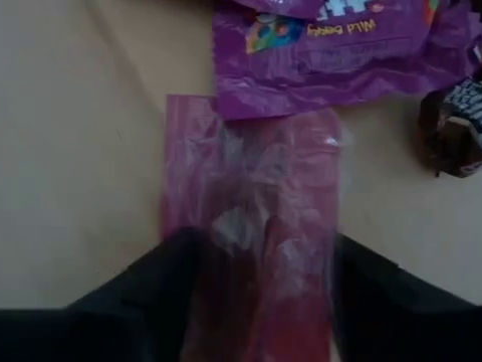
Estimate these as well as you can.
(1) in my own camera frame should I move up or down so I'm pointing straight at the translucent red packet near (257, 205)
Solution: Up.
